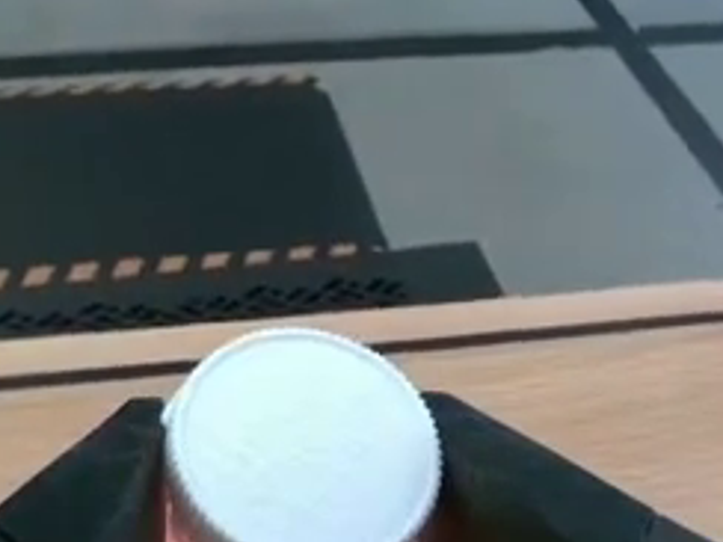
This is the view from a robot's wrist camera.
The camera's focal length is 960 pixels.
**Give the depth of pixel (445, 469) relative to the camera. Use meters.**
The depth is 0.094 meters.

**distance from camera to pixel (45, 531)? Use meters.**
The camera is 0.069 meters from pixel (45, 531).

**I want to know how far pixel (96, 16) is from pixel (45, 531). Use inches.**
approx 76.8 inches

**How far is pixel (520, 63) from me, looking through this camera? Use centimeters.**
It's roughly 195.7 centimeters from the lens.

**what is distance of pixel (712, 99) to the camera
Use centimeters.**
It's about 196.4 centimeters away.

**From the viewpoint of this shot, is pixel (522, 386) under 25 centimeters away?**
yes

